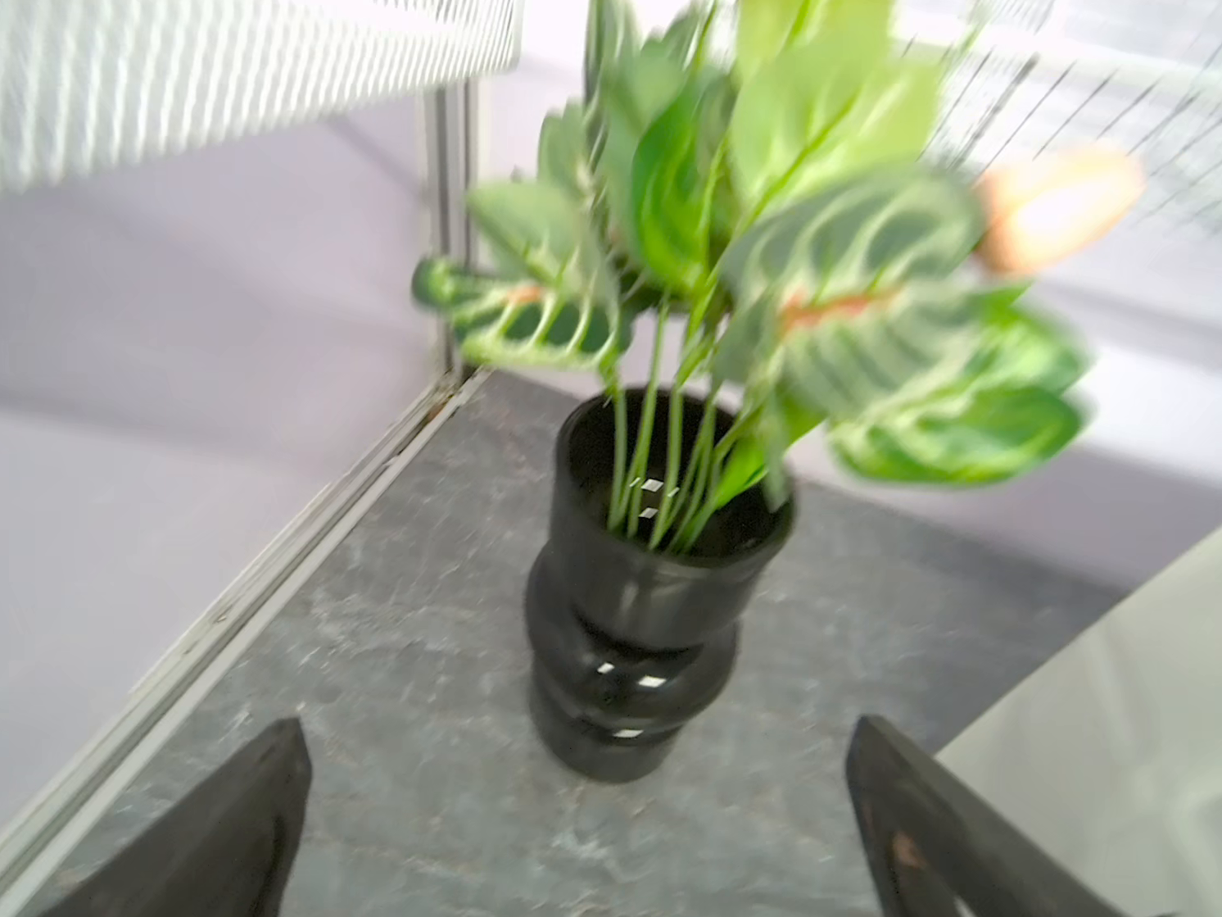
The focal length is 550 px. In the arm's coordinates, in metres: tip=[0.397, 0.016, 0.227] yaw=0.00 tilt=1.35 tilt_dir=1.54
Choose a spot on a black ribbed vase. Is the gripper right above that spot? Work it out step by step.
Black ribbed vase: pixel (649, 624)
Where the gripper would land: below the picture
Offset right in the picture ≈ 0.044 m
Offset up in the picture ≈ 0.079 m
Picture right, in the arm's axes = (cos(yaw), sin(yaw)) = (cos(0.00), sin(0.00)) = (1.000, 0.000)
Picture up, in the arm's axes = (-sin(yaw), cos(yaw)) = (0.000, 1.000)
Move = offset right × picture right + offset up × picture up = 0.044 × (1.000, 0.000) + 0.079 × (0.000, 1.000) = (0.044, 0.079) m
Target = tip + move = (0.397, 0.016) + (0.044, 0.079) = (0.441, 0.095) m
Distance to move = √(0.044² + 0.079²) = 0.090 m
Lined up (within 0.02 m)? 0.090 ≥ 0.02, so no
